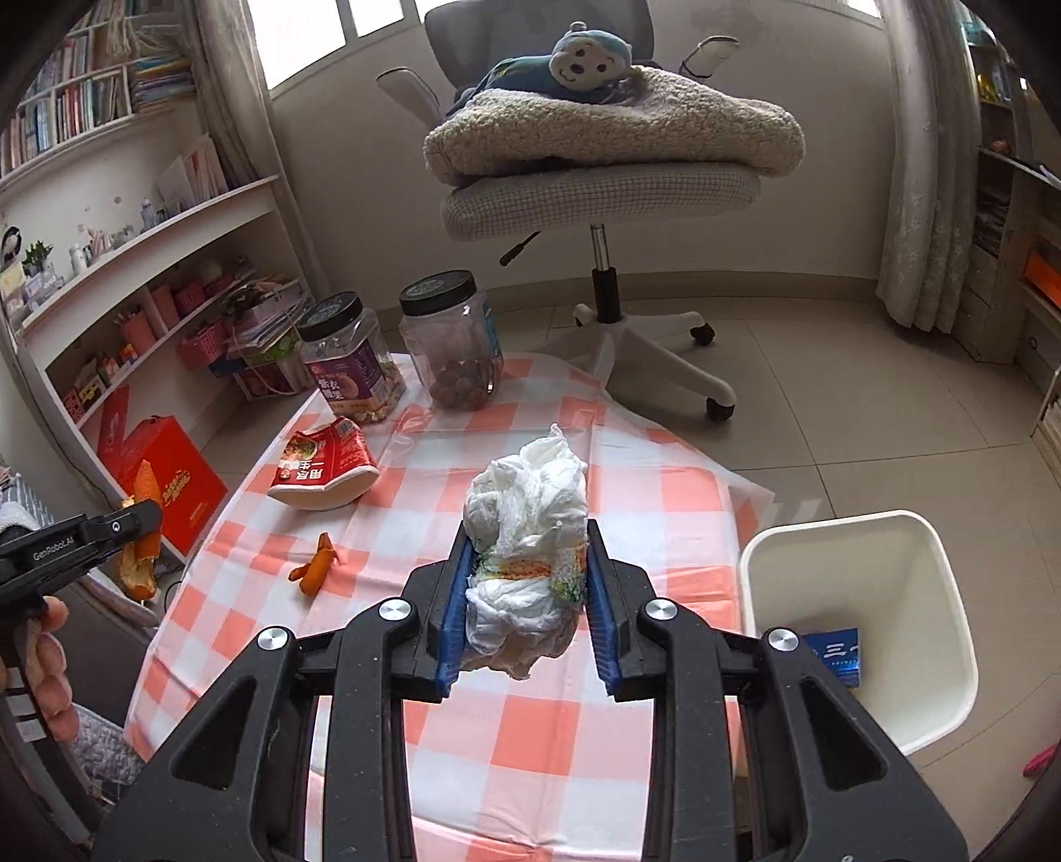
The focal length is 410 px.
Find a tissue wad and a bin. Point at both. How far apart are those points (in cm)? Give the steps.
Tissue wad: pixel (527, 523), depth ≈ 9.9 cm
Bin: pixel (856, 530), depth ≈ 28.1 cm
Gap in the image plane ≈ 30.9 cm
Depth gap = 28.1 − 9.9 = 18.2 cm
Straight-line distance = √(gap in the image plane² + depth gap²) = √(30.9² + 18.2²) = 35.9 cm
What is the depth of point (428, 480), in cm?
43.8
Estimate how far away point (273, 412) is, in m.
1.23
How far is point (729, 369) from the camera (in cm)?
90.4
